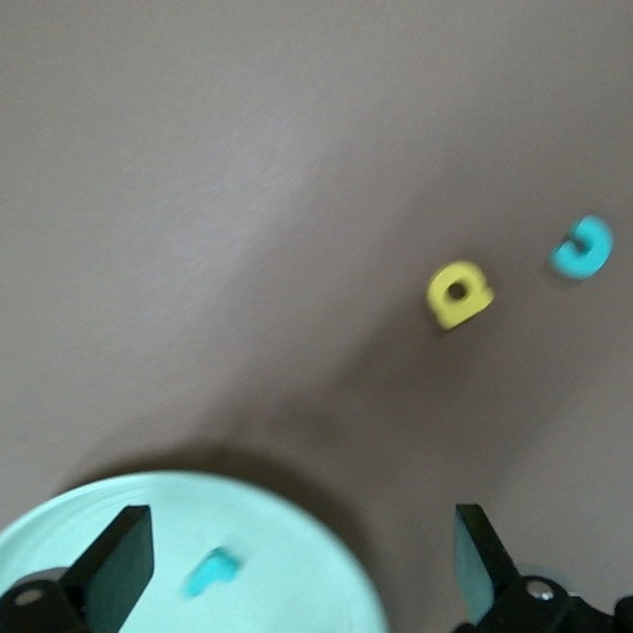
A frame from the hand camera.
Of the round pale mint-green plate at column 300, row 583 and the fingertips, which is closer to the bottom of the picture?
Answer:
The round pale mint-green plate at column 300, row 583
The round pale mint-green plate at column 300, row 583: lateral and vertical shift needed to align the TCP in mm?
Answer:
Left by 8 mm, down by 71 mm
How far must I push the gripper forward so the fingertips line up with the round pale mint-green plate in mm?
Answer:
76 mm
